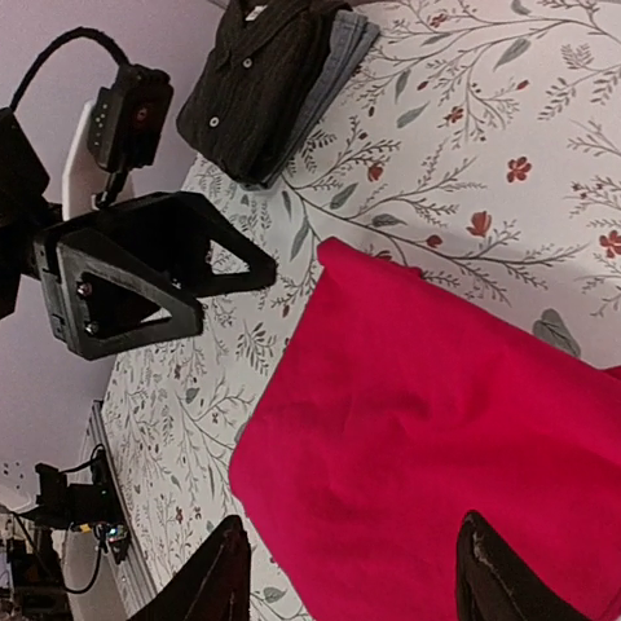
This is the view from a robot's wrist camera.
If the camera moved only as far as the tee at (446, 441) is away, would it still fall short of the folded dark charcoal polo at (268, 79)?
yes
Were the two exactly the same model, which would appear bigger in this gripper's view, the tee at (446, 441) or the folded dark charcoal polo at (268, 79)?
the tee
If this camera image were flipped horizontally once, which side of the folded dark charcoal polo at (268, 79) would the tee at (446, 441) be on: right or left?
left
If a pointer landed on the folded dark charcoal polo at (268, 79) when it was meant for the tee at (446, 441), which direction would correct it, left or right?
right
